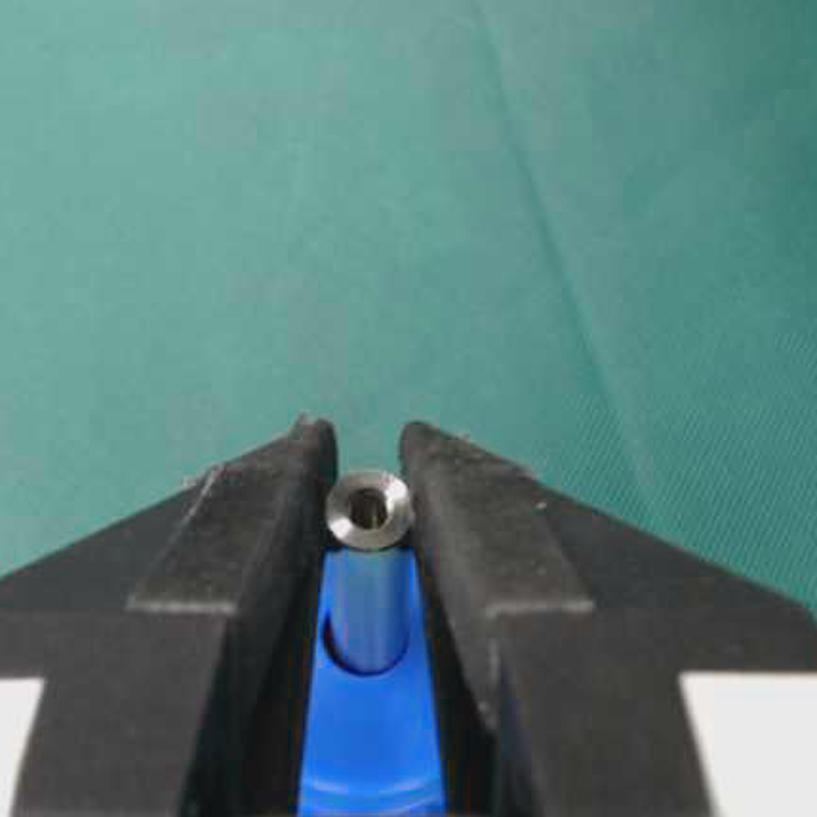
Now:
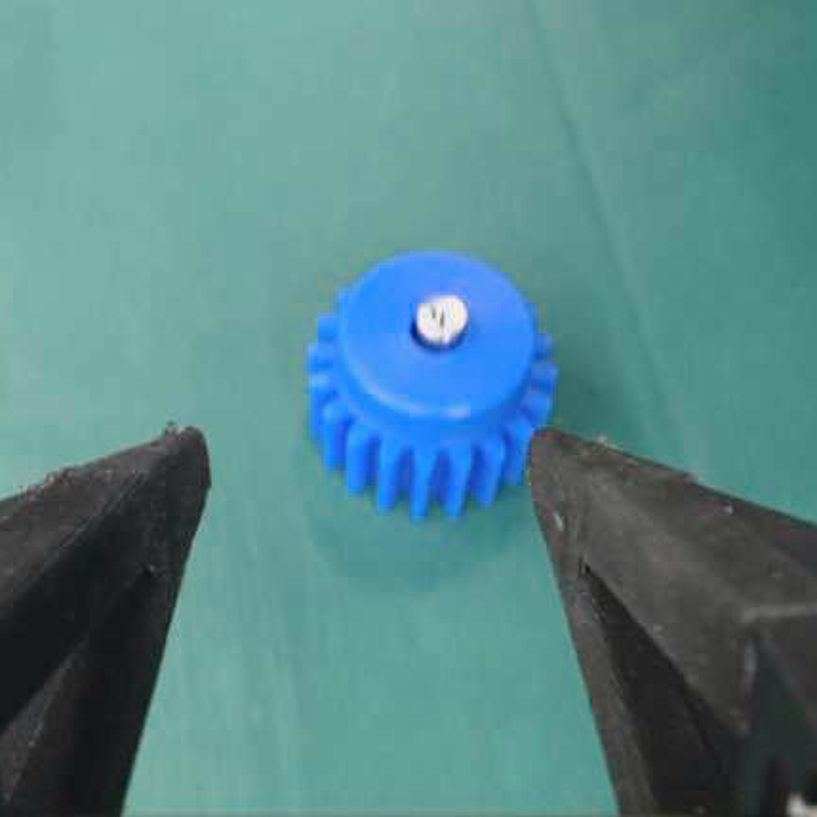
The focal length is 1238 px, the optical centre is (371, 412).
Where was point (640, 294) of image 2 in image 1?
[655, 492]
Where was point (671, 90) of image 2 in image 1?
[682, 181]
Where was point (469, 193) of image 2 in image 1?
[410, 340]
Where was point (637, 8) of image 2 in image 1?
[631, 63]
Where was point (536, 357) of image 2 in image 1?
hidden
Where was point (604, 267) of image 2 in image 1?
[602, 451]
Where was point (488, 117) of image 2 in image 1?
[435, 224]
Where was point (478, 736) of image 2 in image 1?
out of view
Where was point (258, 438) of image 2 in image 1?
hidden
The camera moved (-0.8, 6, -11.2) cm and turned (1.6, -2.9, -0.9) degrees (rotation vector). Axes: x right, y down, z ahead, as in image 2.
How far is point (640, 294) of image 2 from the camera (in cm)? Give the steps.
In image 1: (655, 492)
Lens distortion: small
Without the rotation = (655, 492) rotated by (-1.6, 2.9, 0.9) degrees = (721, 533)
Shift in y = 533 - 294 = 239 px
Pixels from centre = 533 - 412 = 121 px
Depth = (focal length * move down - pixels from centre * move ahead) / shift = (1238 * 6 - 121 * (-11.2)) / 239 = (7428 - (-1355.2)) / 239 = 8783.2 / 239 = 36.7 cm
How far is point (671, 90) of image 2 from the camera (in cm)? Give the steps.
In image 1: (682, 181)
Lens distortion: small
Without the rotation = (682, 181) rotated by (-1.6, 2.9, 0.9) degrees = (751, 219)
Shift in y = 219 - 90 = 129 px
Pixels from centre = 219 - 412 = -193 px
Depth = (focal length * move down - pixels from centre * move ahead) / shift = (1238 * 6 - (-193) * (-11.2)) / 129 = (7428 - 2161.6) / 129 = 5266.4 / 129 = 40.8 cm
